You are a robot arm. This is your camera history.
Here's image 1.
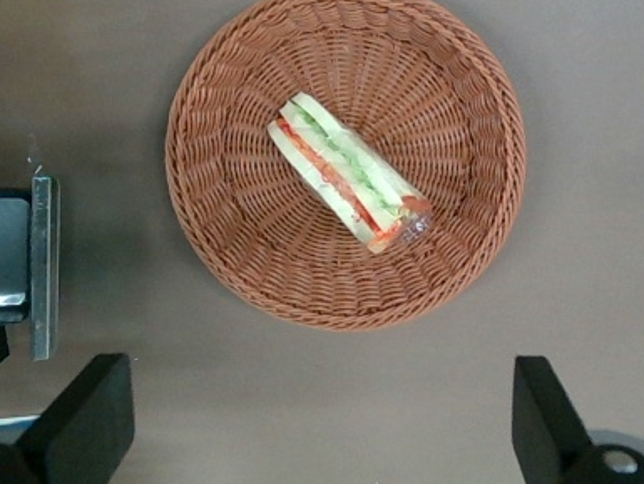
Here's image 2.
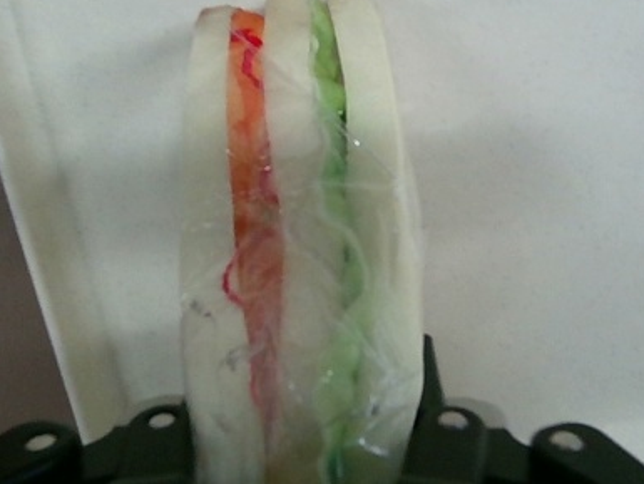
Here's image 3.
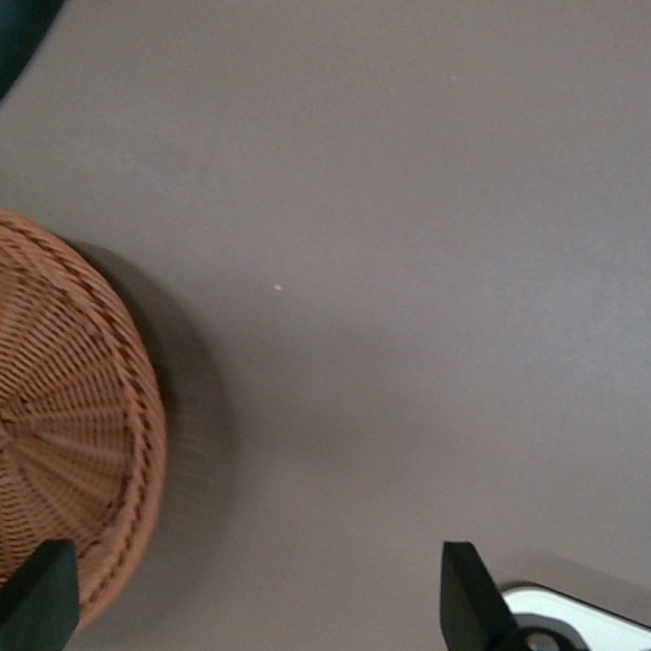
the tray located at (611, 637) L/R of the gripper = Right.
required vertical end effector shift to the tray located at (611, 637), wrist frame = 0.153 metres down.
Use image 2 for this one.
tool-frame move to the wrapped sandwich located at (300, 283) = 0.001 metres left; 0.038 metres up; 0.044 metres back.
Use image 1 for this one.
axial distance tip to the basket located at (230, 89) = 0.399 metres.
